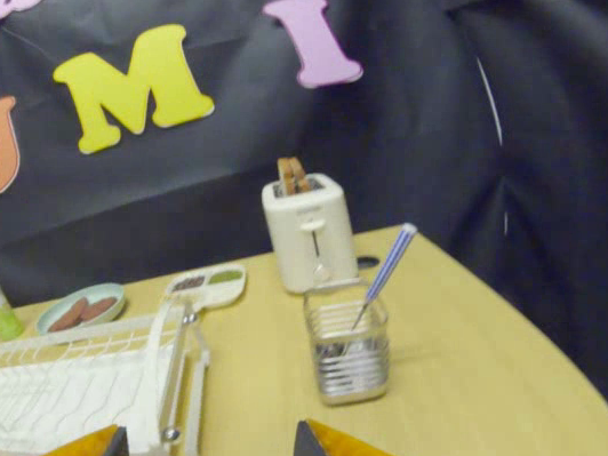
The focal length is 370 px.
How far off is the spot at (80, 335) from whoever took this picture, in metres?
It's about 0.427 m away.
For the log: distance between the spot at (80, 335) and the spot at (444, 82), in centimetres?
~103.6 cm
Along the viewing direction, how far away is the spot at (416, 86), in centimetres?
Roughly 85.5 cm from the viewpoint.
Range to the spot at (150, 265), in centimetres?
Roughly 83.1 cm.
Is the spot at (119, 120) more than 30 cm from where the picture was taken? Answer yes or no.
Yes
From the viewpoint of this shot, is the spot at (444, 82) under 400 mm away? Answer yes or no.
No
